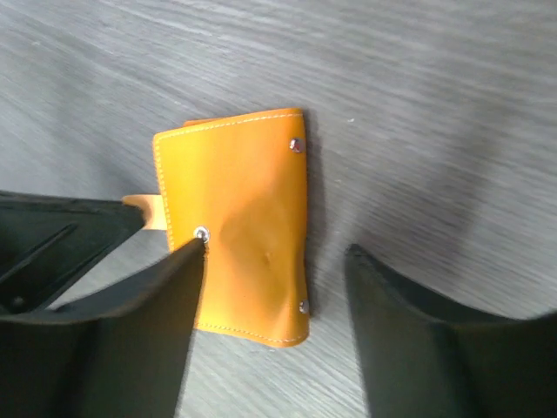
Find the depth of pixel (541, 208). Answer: Its depth is about 11.4cm.
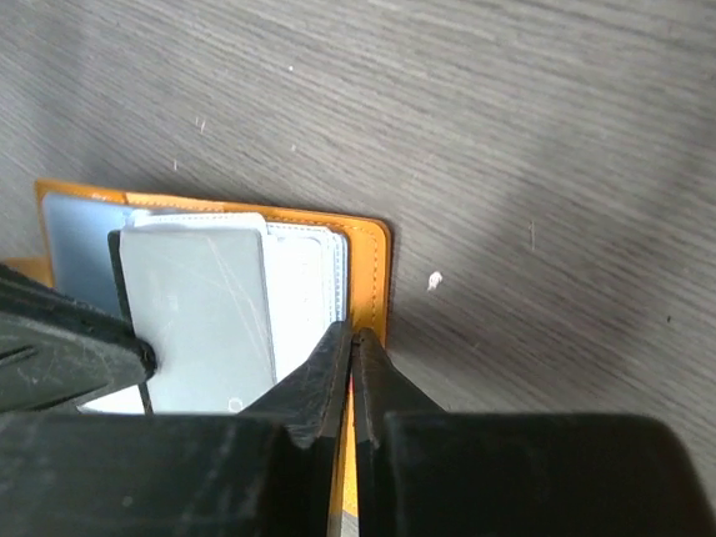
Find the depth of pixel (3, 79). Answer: Its depth is about 25.2cm.
